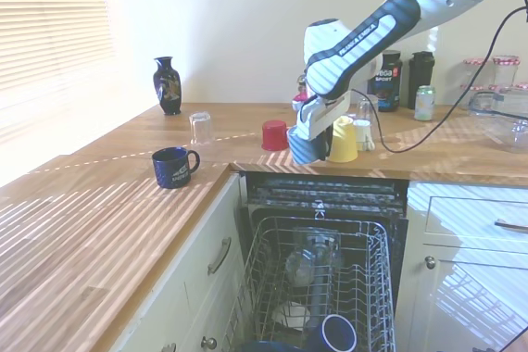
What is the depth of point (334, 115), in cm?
93.1
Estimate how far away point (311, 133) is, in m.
0.871
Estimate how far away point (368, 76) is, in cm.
76.3
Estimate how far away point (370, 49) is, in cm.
63.1
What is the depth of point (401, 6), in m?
0.576
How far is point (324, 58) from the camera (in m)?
0.698
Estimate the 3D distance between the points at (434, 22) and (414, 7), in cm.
4.7
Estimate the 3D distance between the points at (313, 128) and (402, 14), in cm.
34.6
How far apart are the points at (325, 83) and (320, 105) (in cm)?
15.9
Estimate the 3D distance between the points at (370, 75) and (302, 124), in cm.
18.5
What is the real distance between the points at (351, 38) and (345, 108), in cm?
33.4
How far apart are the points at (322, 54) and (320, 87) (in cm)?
6.3
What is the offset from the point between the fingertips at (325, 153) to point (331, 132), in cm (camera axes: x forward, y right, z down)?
-3.1, 0.8, -5.3
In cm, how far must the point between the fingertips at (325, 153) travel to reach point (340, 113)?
11.4
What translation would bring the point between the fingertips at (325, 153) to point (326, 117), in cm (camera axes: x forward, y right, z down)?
-8.5, -1.5, -8.9
